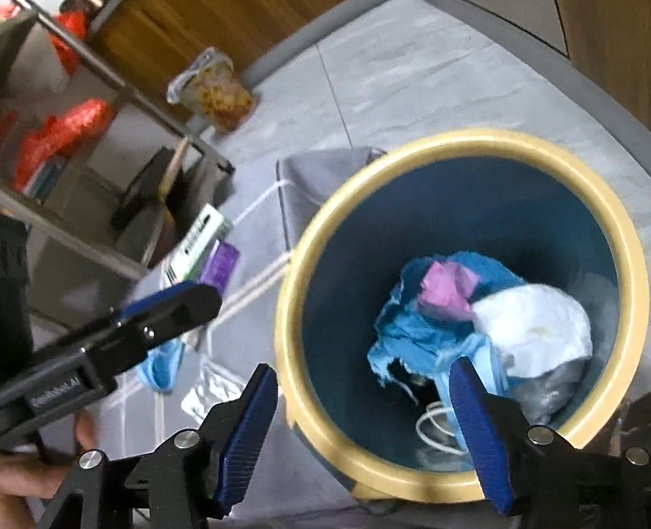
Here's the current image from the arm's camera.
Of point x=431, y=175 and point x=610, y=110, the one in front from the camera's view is point x=431, y=175.
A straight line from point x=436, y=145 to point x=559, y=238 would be one hundred twenty-six millimetres long.
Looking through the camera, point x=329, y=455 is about one hundred ninety-five millimetres away.
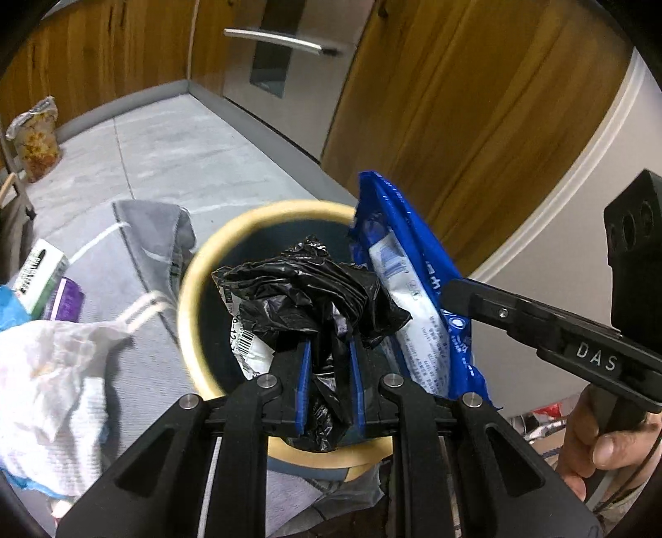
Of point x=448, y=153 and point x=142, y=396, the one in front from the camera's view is point x=142, y=396.
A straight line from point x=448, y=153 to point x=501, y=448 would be four hundred thirty-five millimetres long.
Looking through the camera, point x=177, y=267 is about three hundred forty-five millimetres away.
